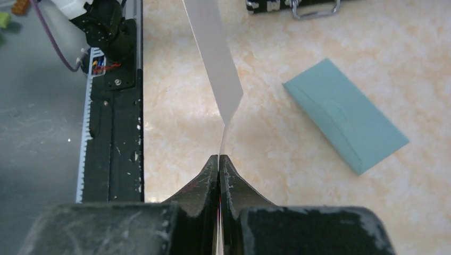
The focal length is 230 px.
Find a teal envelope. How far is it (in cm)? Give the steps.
Position in the image: (365, 138)
Endpoints: (304, 71), (384, 158)
Apparent span = sqrt((384 - 304)**2 + (158 - 71)**2) = 118 px
Real span ~ 21.9 cm
Depth = focal length * real span / apparent span = 230 * 21.9 / 118 = 42.7 cm
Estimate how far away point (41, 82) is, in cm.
54.4
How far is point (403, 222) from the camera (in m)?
0.36
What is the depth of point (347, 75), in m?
0.46
